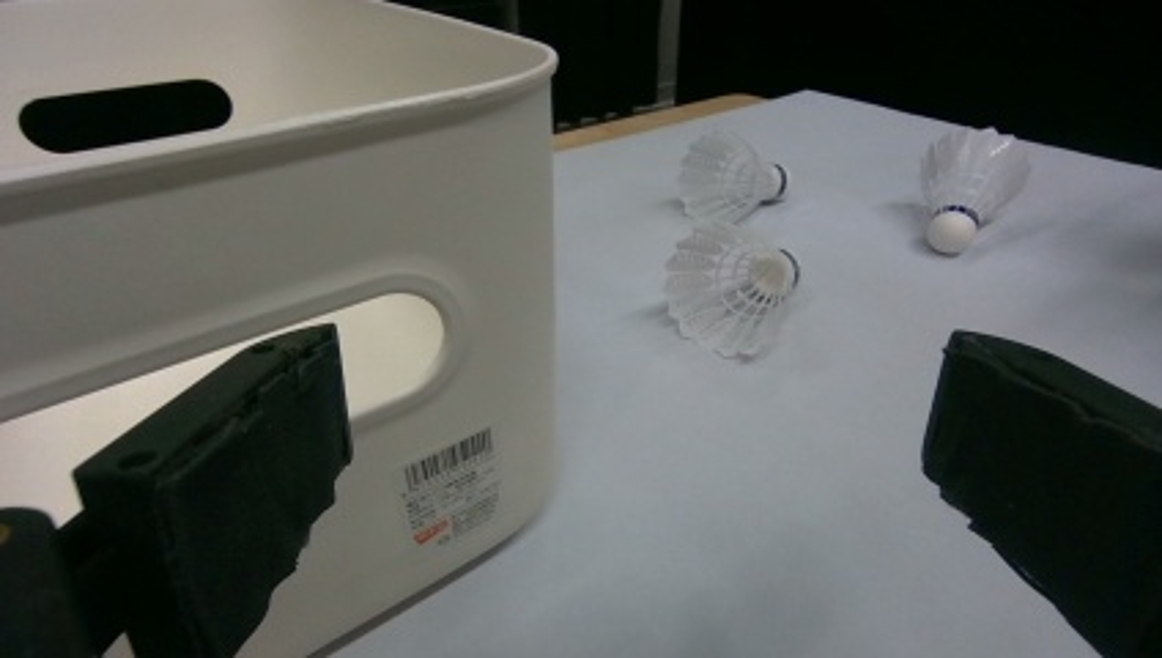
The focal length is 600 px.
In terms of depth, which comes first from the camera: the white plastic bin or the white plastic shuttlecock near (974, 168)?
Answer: white plastic bin
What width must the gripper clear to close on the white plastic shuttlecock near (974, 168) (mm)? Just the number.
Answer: 68
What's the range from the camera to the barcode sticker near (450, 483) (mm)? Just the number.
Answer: 159
